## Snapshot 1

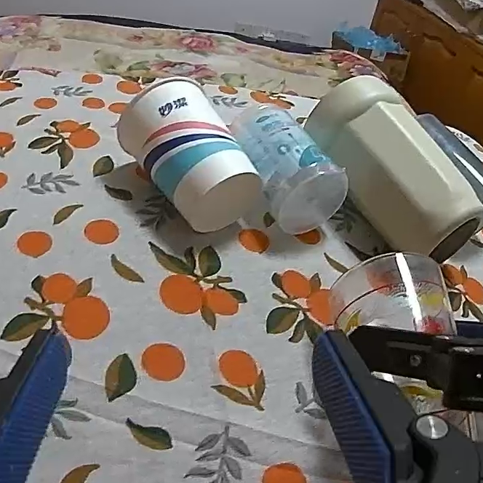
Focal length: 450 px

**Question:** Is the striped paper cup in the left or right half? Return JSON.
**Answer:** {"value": "left"}

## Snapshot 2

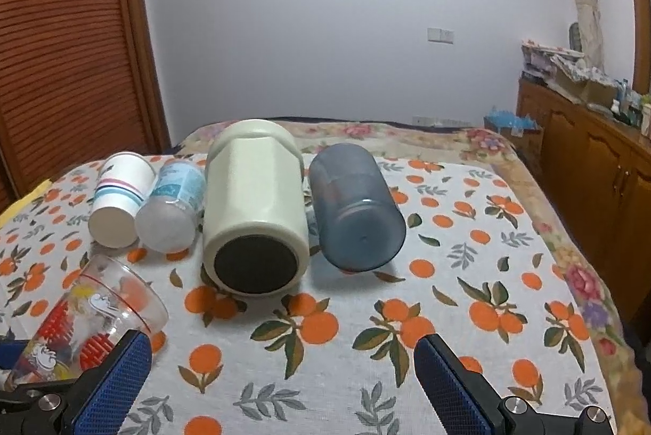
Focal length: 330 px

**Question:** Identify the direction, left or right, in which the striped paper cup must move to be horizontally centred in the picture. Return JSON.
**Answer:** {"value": "right"}

